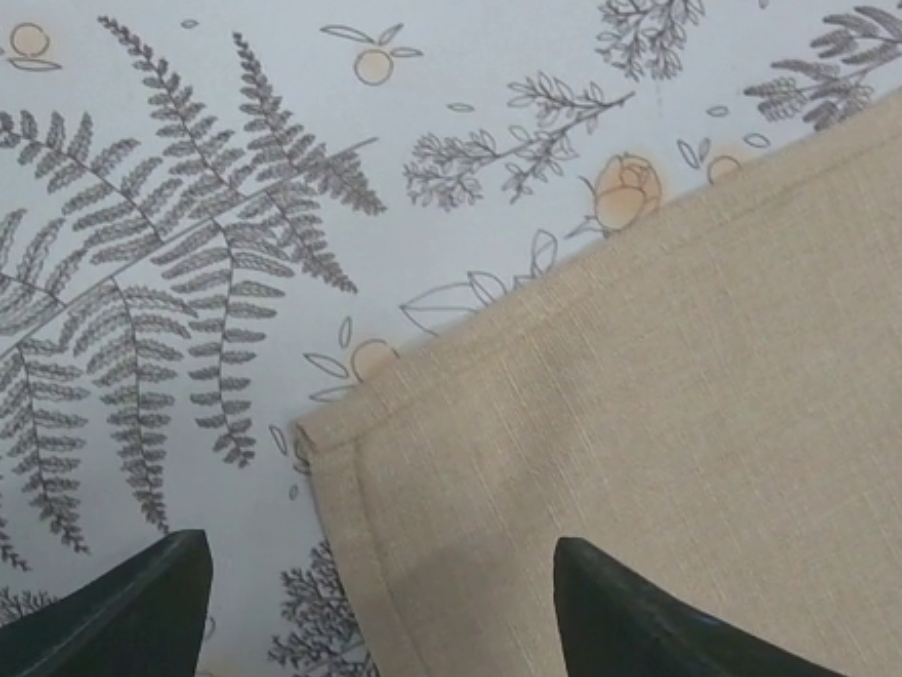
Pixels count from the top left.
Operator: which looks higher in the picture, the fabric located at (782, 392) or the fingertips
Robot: the fabric located at (782, 392)
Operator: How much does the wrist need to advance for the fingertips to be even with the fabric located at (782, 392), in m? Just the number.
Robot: 0.06
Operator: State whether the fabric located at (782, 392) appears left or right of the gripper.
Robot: right
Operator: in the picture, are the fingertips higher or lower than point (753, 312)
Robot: lower
